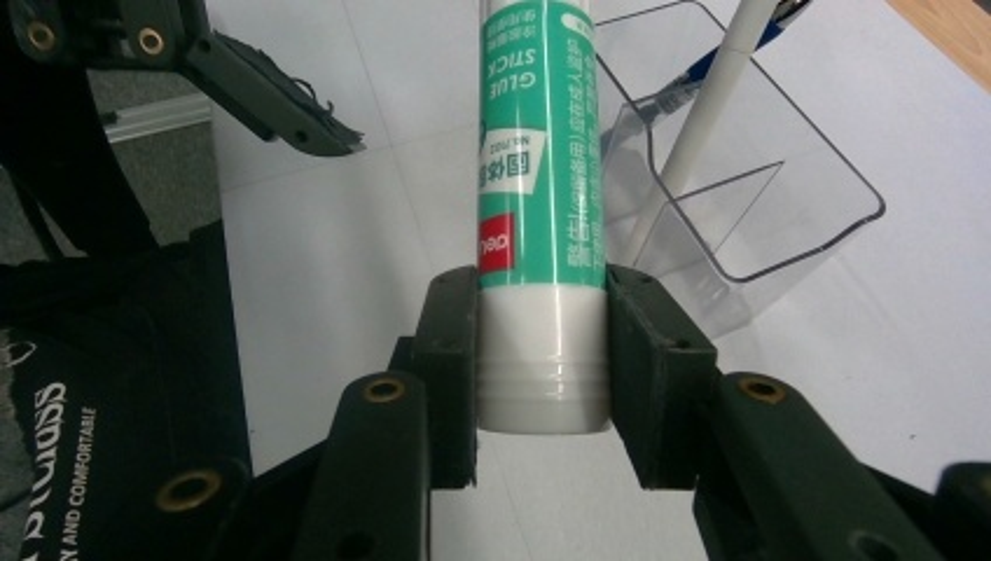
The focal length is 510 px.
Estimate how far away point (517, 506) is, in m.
0.227
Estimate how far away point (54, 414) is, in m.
0.239
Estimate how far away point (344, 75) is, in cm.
34.8
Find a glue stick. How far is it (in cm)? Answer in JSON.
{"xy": [541, 244], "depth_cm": 9.3}
